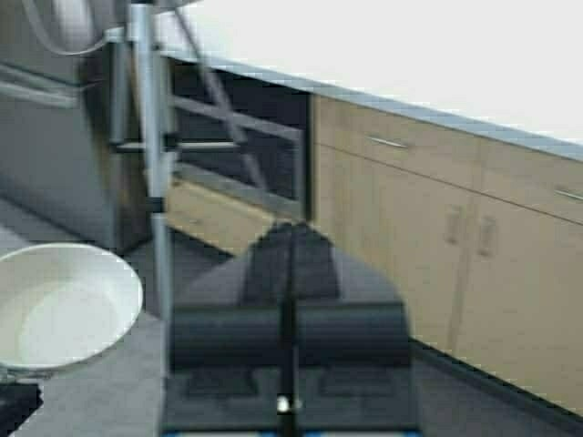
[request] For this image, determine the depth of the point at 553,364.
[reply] 1418 mm
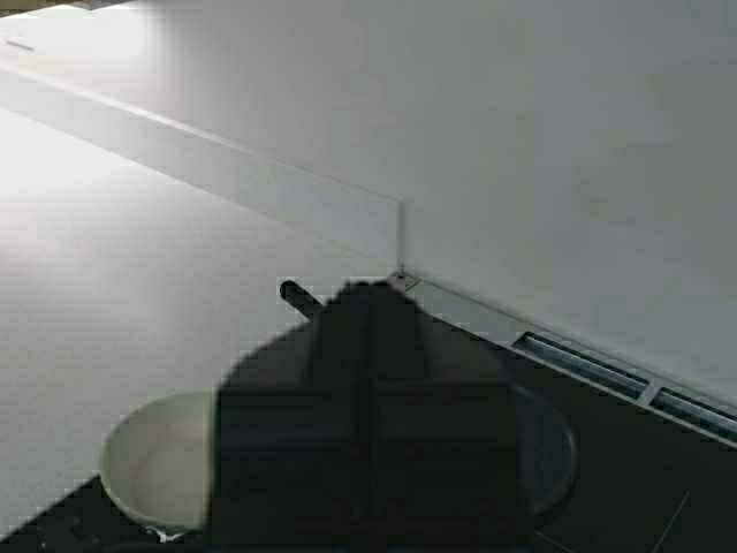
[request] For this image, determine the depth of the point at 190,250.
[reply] 1059 mm
